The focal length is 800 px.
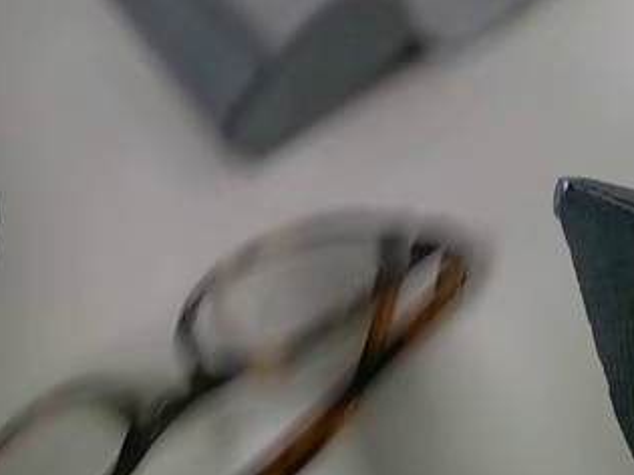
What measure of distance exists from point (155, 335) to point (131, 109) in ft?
0.229

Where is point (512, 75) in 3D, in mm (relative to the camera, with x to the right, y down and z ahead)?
(48, -40, 202)

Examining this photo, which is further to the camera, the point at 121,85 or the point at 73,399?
the point at 121,85

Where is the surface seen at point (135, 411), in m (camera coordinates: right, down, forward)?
(-0.037, 0.035, 0.162)

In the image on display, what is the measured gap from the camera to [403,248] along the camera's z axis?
17.7 centimetres

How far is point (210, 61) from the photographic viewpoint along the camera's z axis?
18.9 cm

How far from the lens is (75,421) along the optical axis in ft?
0.533

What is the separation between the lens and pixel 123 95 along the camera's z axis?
0.215 m

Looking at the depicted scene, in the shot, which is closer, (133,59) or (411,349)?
(411,349)

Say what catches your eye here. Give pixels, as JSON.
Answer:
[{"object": "glasses", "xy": [216, 463]}]

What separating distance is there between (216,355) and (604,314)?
0.090m

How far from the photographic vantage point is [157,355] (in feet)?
0.557

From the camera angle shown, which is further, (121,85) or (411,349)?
(121,85)

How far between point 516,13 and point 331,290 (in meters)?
0.094

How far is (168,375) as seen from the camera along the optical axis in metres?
0.167

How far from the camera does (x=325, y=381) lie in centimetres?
16.1

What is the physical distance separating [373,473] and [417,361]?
23mm

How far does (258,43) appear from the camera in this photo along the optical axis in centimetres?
18.8
